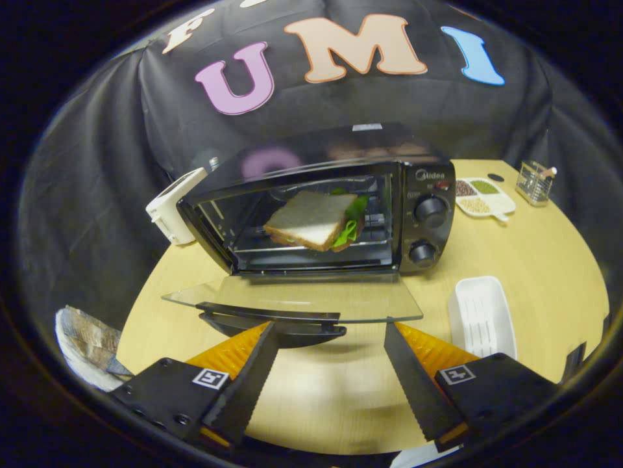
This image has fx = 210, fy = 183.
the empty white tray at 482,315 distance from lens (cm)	18.6
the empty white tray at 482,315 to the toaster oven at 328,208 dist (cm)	26.9
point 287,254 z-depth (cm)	32.8
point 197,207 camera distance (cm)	25.8
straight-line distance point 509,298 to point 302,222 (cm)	33.2
